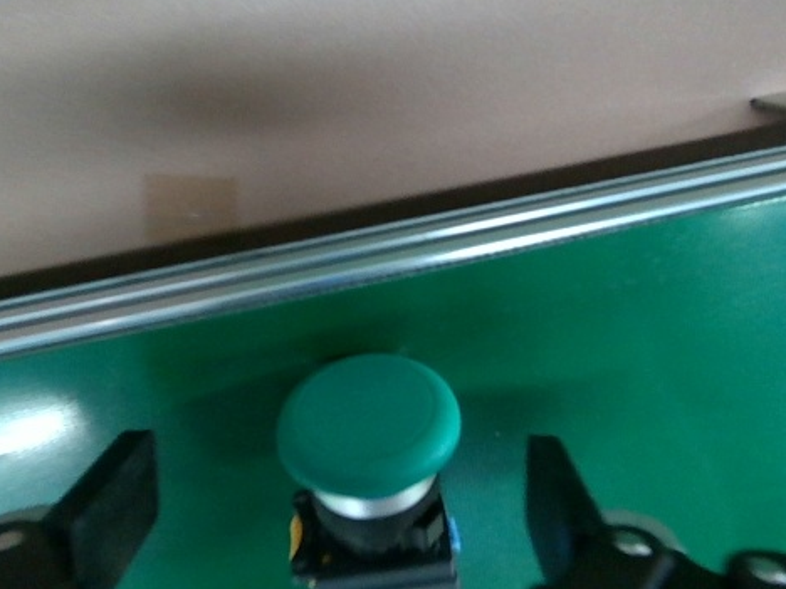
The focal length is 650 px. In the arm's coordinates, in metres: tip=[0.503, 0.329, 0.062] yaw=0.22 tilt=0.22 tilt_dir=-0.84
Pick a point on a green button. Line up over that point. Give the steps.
Green button: pixel (370, 425)
Going straight down, the gripper lands at: (347, 453)
Offset right in the picture ≈ 0.005 m
Offset up in the picture ≈ 0.016 m
Picture right, in the arm's axes = (cos(yaw), sin(yaw)) = (cos(0.22), sin(0.22)) = (0.976, 0.218)
Picture up, in the arm's axes = (-sin(yaw), cos(yaw)) = (-0.218, 0.976)
Move = offset right · picture right + offset up · picture up = 0.005 · (0.976, 0.218) + 0.016 · (-0.218, 0.976) = (0.001, 0.017) m
New position = tip + move = (0.503, 0.329) + (0.001, 0.017) = (0.504, 0.346) m
Length of the move = √(0.001² + 0.017²) = 0.017 m
Already lined up (within 0.02 m)? 0.017 < 0.02, so yes
